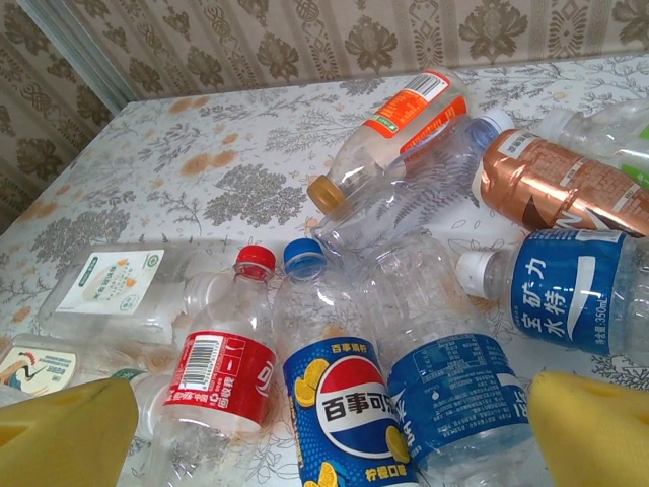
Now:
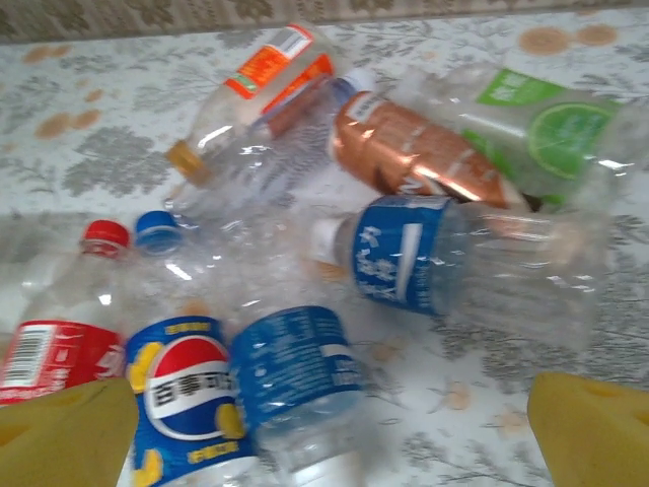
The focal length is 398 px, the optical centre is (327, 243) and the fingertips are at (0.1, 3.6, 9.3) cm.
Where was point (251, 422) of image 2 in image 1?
[422, 447]
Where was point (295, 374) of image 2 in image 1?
[472, 401]
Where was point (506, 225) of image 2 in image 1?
out of view
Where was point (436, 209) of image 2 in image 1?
[613, 242]
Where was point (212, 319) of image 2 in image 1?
[367, 341]
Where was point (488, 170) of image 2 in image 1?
out of view
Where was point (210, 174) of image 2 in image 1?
[350, 207]
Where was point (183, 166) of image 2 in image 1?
[324, 200]
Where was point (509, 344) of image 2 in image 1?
out of view
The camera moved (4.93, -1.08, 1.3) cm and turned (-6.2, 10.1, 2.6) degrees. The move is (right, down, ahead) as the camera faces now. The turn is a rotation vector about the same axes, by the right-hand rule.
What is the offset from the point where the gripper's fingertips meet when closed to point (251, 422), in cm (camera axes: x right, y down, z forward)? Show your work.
Same point in image 1: (422, 447)
Lens distortion: small
Corrected for the turn = (422, 447) rotated by (6.2, -10.1, -2.6) degrees = (355, 388)
Disparity in x = 355 − 251 = 104 px
Pixels from centre = 355 − 327 = 28 px
Depth = (focal length × move right − pixels from centre × move ahead) ÷ disparity = (398 × 4.93 − 28 × 1.3) ÷ 104 = (1962.14 − 36.4) ÷ 104 = 1925.74 ÷ 104 = 18.5 cm
Right of the camera = (x − centre x) × depth ÷ focal length = (251 − 327) × 18.5 ÷ 398 = -3.5 cm
Down from the camera = (y − centre y) × depth ÷ focal length = (422 − 243) × 18.5 ÷ 398 = 8.3 cm
From the fingertips = (right, down, depth) − fingertips = (-3.5, 8.3, 18.5) − (0.1, 3.6, 9.3) = (-3.6, 4.7, 9.2) cm
Between the fingers? no
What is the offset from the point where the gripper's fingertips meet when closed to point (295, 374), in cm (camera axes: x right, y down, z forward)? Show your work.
Same point in image 1: (472, 401)
Lens distortion: small
Corrected for the turn = (472, 401) rotated by (6.2, -10.1, -2.6) degrees = (398, 342)
Disparity in x = 398 − 295 = 103 px
Pixels from centre = 398 − 327 = 71 px
Depth = (focal length × move right − pixels from centre × move ahead) ÷ disparity = (398 × 4.93 − 71 × 1.3) ÷ 103 = (1962.14 − 92.3) ÷ 103 = 1869.84 ÷ 103 = 18.2 cm
Right of the camera = (x − centre x) × depth ÷ focal length = (295 − 327) × 18.2 ÷ 398 = -1.5 cm
Down from the camera = (y − centre y) × depth ÷ focal length = (374 − 243) × 18.2 ÷ 398 = 6.0 cm
From the fingertips = (right, down, depth) − fingertips = (-1.5, 6.0, 18.2) − (0.1, 3.6, 9.3) = (-1.6, 2.4, 8.9) cm
Between the fingers? no
